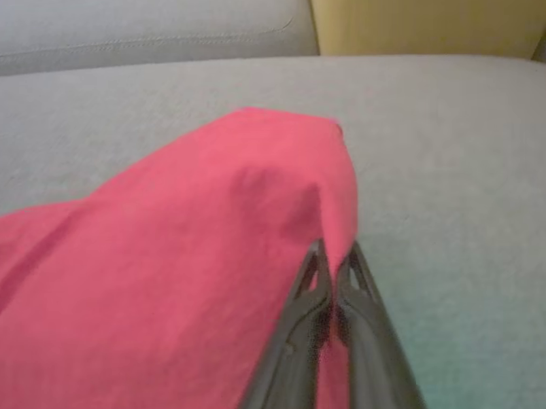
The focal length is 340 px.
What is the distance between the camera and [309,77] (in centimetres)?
31.1

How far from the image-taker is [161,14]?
20.07 inches

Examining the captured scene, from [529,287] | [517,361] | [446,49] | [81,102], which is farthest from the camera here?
[446,49]

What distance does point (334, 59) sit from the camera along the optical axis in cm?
34.5

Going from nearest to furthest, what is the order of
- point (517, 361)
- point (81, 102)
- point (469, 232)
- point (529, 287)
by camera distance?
point (517, 361) < point (529, 287) < point (469, 232) < point (81, 102)

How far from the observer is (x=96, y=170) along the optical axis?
0.784 ft

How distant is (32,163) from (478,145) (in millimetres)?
312

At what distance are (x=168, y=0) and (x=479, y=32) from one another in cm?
44.0

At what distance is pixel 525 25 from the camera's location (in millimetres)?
396

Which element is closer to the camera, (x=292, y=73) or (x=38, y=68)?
(x=292, y=73)

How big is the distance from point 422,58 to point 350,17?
13.2 centimetres

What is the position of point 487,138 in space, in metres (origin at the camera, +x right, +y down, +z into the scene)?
(0.162, -0.051, 0.232)

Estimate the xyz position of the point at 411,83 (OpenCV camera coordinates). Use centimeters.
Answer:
(12.6, -11.1, 29.5)

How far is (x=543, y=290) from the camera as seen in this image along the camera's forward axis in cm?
15.2

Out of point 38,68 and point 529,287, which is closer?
point 529,287

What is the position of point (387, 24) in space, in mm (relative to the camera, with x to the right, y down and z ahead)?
(143, -227, 411)

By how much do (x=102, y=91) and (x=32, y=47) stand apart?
298mm

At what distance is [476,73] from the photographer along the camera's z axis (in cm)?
31.0

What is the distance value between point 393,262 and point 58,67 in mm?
547

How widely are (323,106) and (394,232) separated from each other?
0.134m

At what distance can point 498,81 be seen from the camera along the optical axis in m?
0.296

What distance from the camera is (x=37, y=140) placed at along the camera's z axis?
27.0 cm
